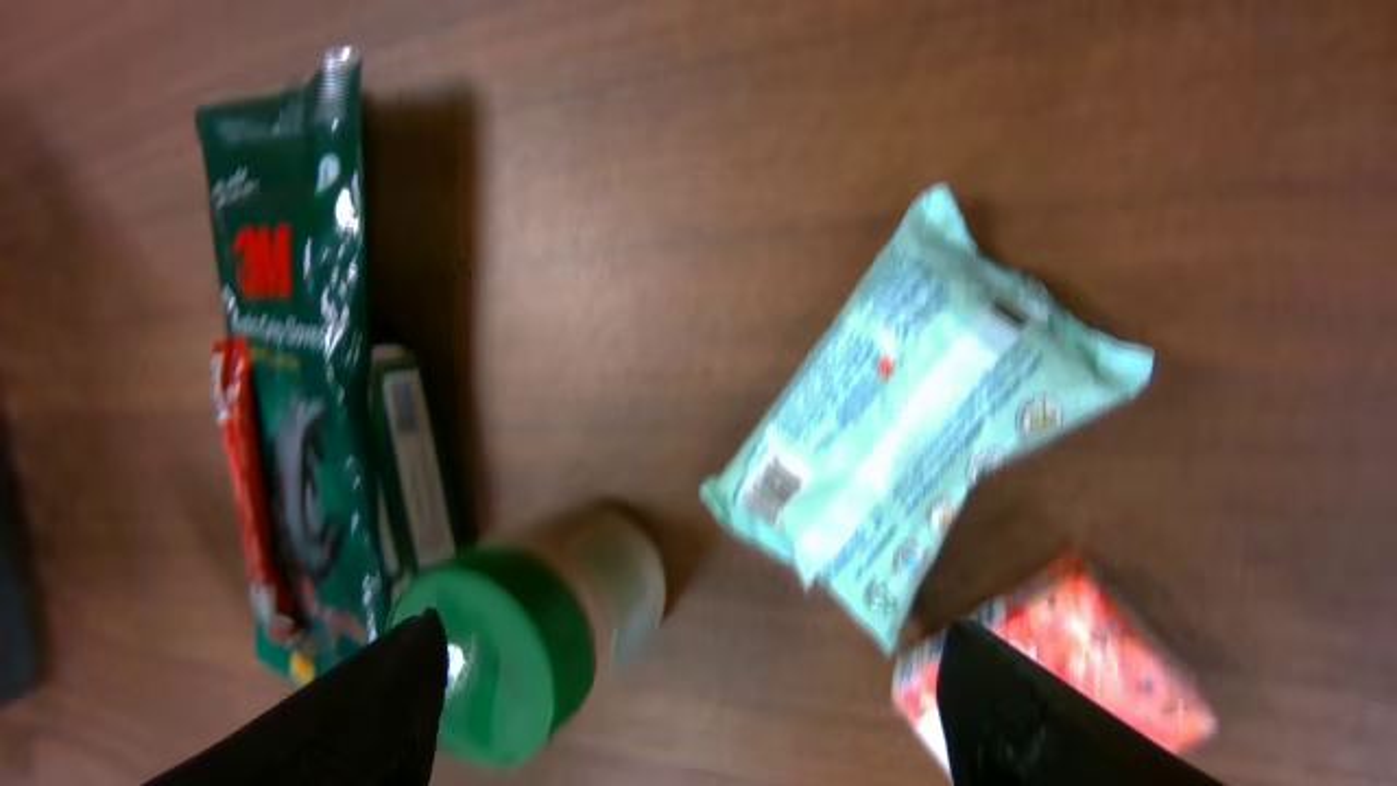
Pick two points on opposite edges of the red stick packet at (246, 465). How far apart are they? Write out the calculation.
Physical size ≈ 15.1 cm
Endpoints: (225, 342), (278, 641)
Size in the image = √((278 − 225)² + (641 − 342)²) = 304 px
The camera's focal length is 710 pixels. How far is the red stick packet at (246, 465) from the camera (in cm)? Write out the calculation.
Depth = focal length × physical size ÷ size in the image = 710 × 15.1 ÷ 304 = 35.3 cm
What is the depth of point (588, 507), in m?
0.285
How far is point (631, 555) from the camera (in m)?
0.261
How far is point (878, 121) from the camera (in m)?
0.228
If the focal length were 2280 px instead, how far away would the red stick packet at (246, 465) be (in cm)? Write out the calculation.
Depth = focal length × physical size ÷ size in the image = 2280 × 15.1 ÷ 304 = 113.2 cm
